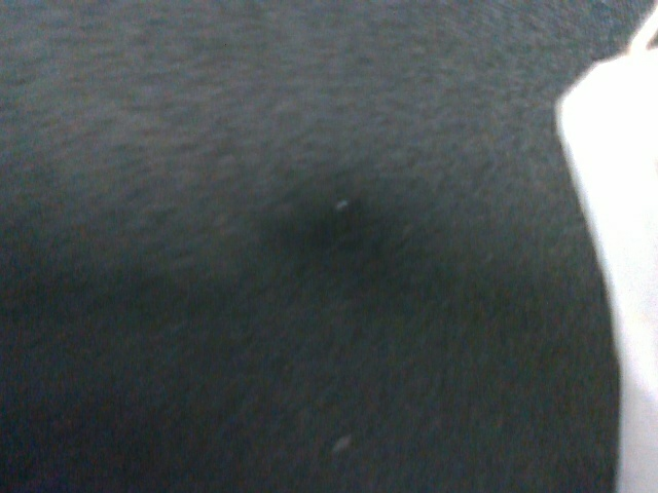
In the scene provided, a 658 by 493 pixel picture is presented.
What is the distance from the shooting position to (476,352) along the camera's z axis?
9.0cm

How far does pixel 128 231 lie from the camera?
3.58 inches

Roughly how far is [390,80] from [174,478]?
65 mm

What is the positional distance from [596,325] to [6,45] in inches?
3.68

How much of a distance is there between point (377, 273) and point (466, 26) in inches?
1.47

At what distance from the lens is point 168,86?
0.297ft

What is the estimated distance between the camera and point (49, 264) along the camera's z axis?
0.299 feet

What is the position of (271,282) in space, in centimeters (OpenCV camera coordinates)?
(-0.8, 0.5, 9.1)

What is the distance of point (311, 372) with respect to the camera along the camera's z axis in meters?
0.09

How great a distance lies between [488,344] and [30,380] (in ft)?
0.22

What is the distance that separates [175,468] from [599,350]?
63 mm

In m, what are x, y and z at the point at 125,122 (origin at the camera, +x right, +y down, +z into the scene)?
(-0.029, -0.018, 0.091)

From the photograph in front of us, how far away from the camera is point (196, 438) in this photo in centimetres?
9.1

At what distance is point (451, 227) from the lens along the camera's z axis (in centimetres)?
9.0

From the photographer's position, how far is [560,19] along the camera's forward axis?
0.09 m

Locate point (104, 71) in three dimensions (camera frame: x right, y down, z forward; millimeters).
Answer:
(-33, -25, 91)

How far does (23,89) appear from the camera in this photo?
9.1cm

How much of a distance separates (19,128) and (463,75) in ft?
0.21
